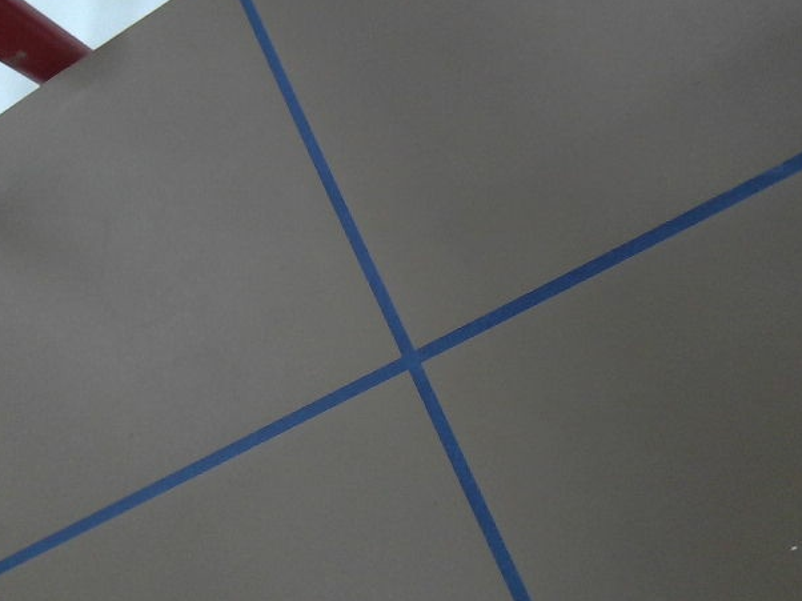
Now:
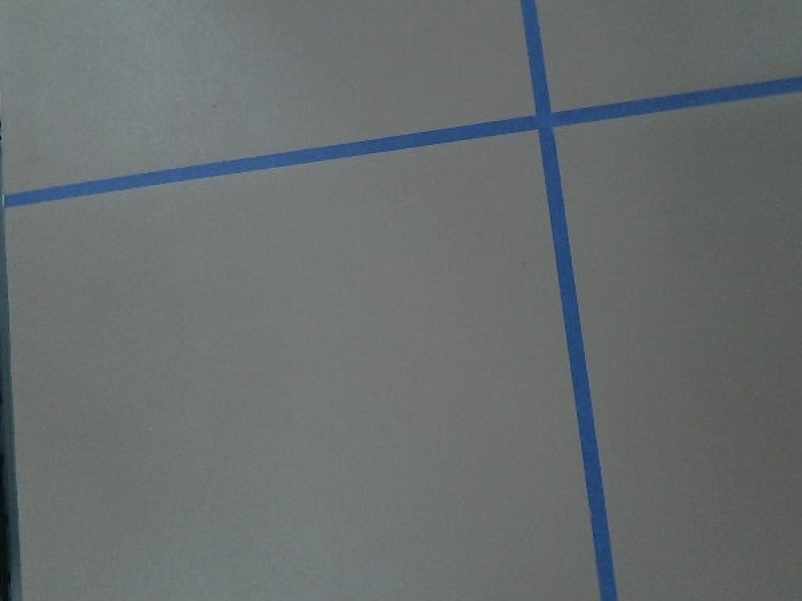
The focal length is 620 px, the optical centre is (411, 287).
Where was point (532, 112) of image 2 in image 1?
[398, 355]
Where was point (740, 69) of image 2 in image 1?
[566, 256]
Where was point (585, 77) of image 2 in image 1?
[435, 308]
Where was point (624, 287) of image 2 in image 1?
[534, 498]
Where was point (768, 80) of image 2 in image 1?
[595, 258]
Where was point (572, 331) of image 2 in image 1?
[501, 558]
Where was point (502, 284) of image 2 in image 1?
[423, 529]
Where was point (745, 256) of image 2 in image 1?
[636, 432]
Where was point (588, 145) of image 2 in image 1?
[457, 370]
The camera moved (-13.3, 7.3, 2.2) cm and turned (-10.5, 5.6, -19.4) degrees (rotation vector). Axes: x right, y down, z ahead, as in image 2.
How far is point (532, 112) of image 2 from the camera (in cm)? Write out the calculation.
Same point in image 1: (398, 355)
Lens distortion: small
Corrected for the turn = (398, 355) rotated by (10.5, -5.6, 19.4) degrees = (335, 225)
Shift in x = 335 - 532 = -197 px
Pixels from centre = 335 - 411 = -76 px
Depth = (focal length * move right - pixels from centre * move ahead) / shift = (620 * (-13.3) - (-76) * 2.2) / (-197) = (-8246 - (-167.2)) / (-197) = -8078.8 / (-197) = 41.0 cm
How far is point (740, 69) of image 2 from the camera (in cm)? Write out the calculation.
Same point in image 1: (566, 256)
Lens distortion: small
Corrected for the turn = (566, 256) rotated by (10.5, -5.6, 19.4) degrees = (527, 187)
Shift in x = 527 - 740 = -213 px
Pixels from centre = 527 - 411 = 116 px
Depth = (focal length * move right - pixels from centre * move ahead) / shift = (620 * (-13.3) - 116 * 2.2) / (-213) = (-8246 - 255.2) / (-213) = -8501.2 / (-213) = 39.9 cm
